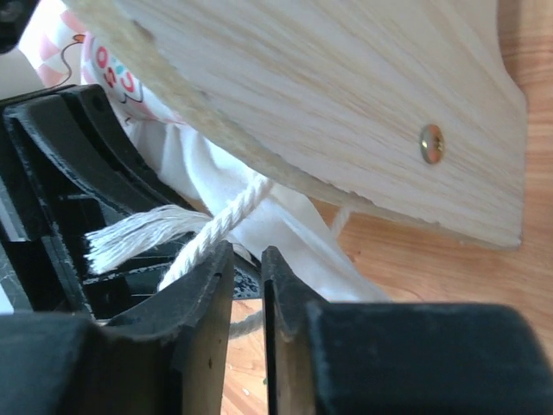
(1) Is pixel (160, 216) or pixel (370, 145) the nearer one?
Solution: It's pixel (370, 145).
(2) Along the viewing direction, how far away is pixel (306, 75)?
Solution: About 7.7 cm from the camera.
(3) How far off is pixel (350, 162) from whoever took this picture?
Solution: It's 8.8 cm away.
(4) whether pixel (213, 279) is farther from the viewer than pixel (551, 180)
Solution: No.
(5) depth of pixel (365, 70)
Solution: Somewhere near 9.1 cm.
